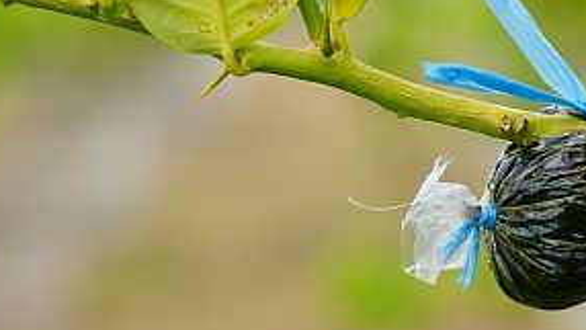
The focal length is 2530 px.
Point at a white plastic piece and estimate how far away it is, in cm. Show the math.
Location: (435, 224)
Endpoints: (423, 279), (451, 160)
Size in pixels = √((451 - 423)² + (279 - 160)²) = 122 px
True size ≈ 3.0 cm
Distance = focal length · true size / size in pixels = 2530 · 3.0 / 122 = 62.2 cm
